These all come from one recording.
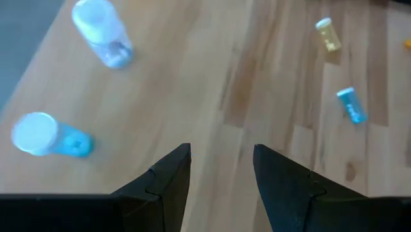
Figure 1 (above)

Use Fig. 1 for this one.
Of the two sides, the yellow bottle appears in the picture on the right.
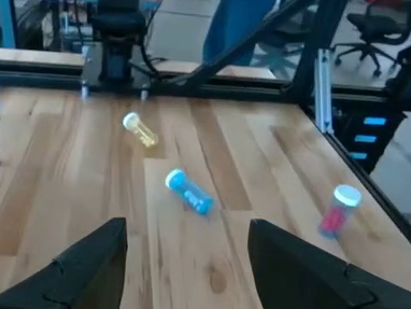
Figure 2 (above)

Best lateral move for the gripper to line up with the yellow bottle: left.
